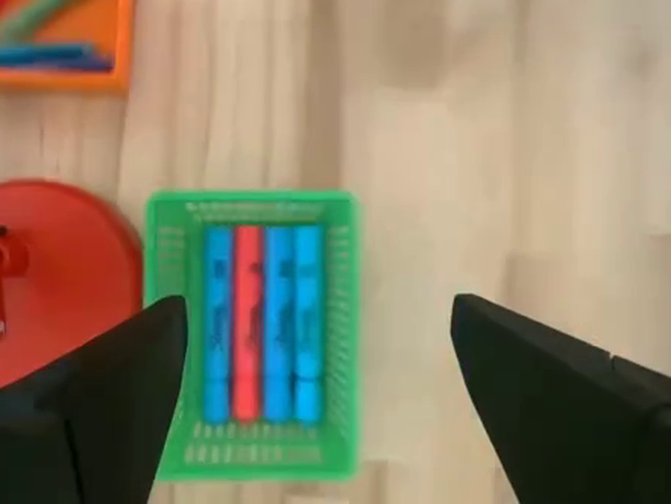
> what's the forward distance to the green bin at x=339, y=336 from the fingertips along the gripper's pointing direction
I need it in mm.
About 147 millimetres along the axis.
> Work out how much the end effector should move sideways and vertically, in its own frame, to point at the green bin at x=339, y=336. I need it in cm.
Move 2.3 centimetres right and 9.4 centimetres down.
